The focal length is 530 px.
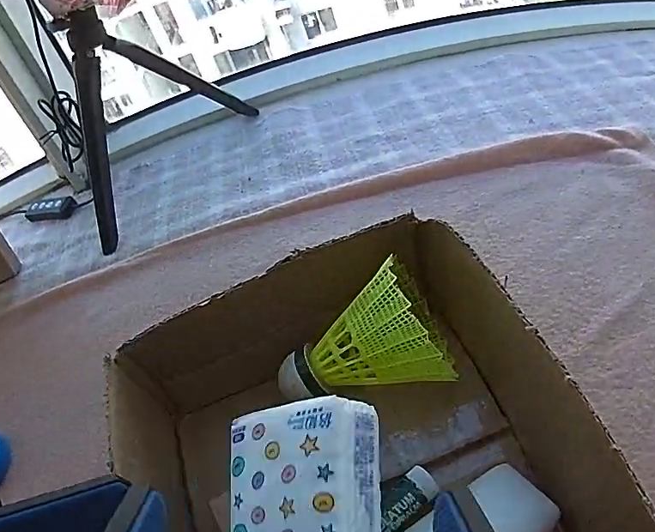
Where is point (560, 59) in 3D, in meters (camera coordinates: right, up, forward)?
(0.226, 0.210, 0.458)

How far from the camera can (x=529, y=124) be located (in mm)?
391

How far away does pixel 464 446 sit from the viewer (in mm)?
220

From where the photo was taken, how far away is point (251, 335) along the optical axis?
0.842ft

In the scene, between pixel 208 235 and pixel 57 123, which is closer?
pixel 208 235

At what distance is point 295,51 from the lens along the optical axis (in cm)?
52.5

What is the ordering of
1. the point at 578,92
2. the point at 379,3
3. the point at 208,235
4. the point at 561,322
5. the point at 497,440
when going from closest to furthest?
the point at 497,440 < the point at 561,322 < the point at 208,235 < the point at 578,92 < the point at 379,3

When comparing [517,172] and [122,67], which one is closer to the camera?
[517,172]

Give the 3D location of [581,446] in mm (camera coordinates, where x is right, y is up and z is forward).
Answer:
(92, -61, 166)

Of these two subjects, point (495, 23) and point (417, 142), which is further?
point (495, 23)

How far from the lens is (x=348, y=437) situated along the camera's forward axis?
0.173 meters

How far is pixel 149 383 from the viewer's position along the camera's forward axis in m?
0.252

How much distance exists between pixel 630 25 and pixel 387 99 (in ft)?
1.018

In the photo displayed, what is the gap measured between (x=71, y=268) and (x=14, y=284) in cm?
7.5

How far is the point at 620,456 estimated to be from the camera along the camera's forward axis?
144 mm

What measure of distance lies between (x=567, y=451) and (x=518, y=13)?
1.614 feet

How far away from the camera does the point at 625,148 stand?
337mm

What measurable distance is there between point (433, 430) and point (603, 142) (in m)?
0.257

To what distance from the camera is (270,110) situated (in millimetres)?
502

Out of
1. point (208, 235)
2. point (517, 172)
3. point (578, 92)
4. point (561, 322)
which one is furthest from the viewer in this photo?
point (578, 92)

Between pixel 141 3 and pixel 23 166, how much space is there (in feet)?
0.768

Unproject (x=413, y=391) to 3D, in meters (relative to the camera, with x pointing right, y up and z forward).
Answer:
(0.041, -0.059, 0.245)

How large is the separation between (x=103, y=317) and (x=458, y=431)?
257mm
